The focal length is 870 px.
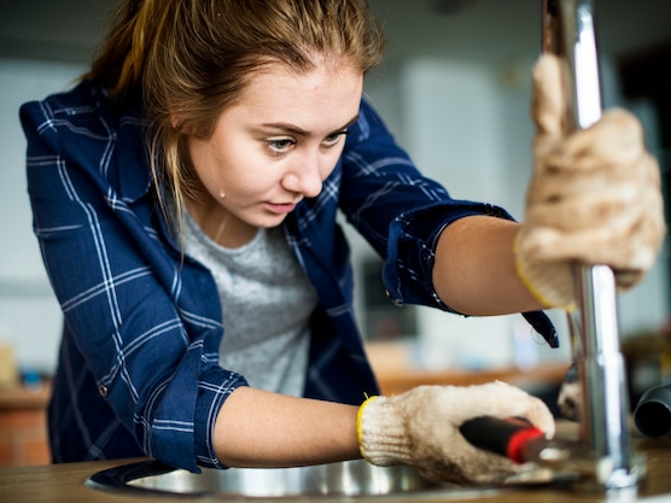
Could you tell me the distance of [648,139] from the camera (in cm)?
548

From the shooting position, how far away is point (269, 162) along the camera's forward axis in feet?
3.09

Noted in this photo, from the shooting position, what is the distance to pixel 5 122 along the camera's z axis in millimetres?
4995

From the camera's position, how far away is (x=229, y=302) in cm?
121

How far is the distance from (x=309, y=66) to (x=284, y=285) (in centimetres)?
40

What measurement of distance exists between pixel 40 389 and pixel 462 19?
3.20 metres

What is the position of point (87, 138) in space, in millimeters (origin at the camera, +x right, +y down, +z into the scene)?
(-302, -138, 1062)

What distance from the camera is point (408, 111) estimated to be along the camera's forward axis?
570 centimetres

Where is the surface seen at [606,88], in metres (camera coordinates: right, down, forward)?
(1.75, -1.05, 5.65)

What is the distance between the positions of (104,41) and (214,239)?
30 cm

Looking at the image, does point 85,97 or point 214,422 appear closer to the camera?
point 214,422

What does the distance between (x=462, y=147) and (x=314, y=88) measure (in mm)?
5099

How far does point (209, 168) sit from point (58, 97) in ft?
0.83

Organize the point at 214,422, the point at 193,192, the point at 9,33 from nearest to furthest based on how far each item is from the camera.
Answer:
the point at 214,422
the point at 193,192
the point at 9,33

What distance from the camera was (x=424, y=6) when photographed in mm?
4724

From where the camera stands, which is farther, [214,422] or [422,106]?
[422,106]

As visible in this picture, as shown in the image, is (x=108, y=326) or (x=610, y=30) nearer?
(x=108, y=326)

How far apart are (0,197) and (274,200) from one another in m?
4.38

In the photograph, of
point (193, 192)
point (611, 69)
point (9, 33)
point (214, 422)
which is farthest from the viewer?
point (611, 69)

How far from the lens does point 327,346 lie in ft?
4.22

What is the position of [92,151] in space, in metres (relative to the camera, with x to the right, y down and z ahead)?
(-0.29, -0.12, 1.05)

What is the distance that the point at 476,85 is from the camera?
599 cm

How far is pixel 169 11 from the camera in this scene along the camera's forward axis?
1.02 m
